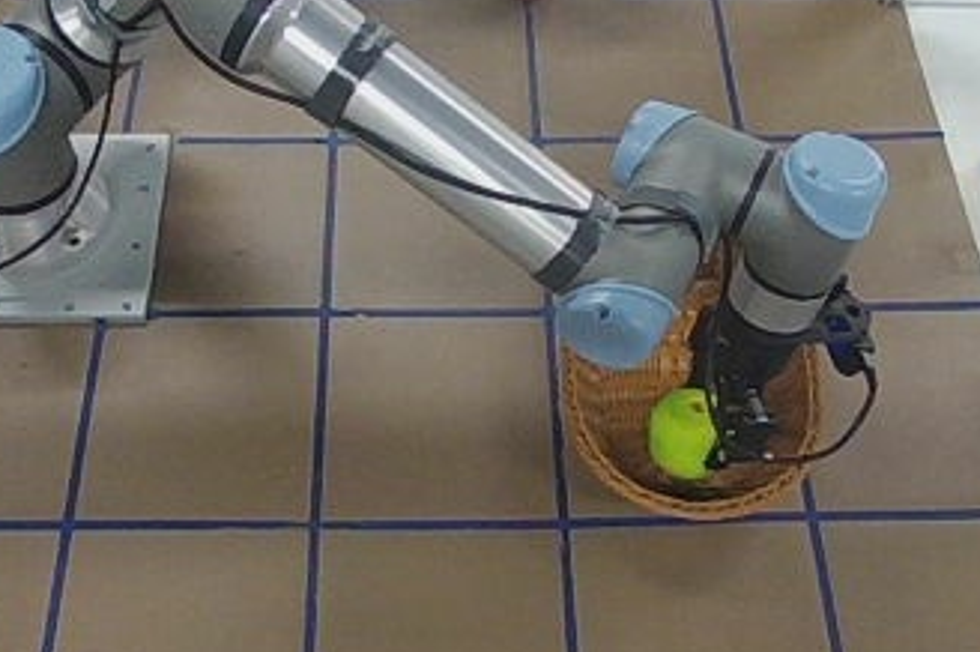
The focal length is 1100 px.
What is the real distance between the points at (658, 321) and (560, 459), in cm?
35.0
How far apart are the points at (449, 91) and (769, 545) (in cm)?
55.9
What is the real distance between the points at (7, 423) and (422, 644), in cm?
48.1
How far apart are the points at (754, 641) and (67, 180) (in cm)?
80.7
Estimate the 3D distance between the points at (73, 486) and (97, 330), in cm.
18.0
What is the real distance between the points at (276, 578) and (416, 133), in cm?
48.1
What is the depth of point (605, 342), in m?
0.782
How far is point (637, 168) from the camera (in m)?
0.843
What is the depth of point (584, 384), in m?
1.069
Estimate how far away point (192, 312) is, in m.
1.188
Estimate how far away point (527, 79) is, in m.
1.344
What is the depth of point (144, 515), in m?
1.070
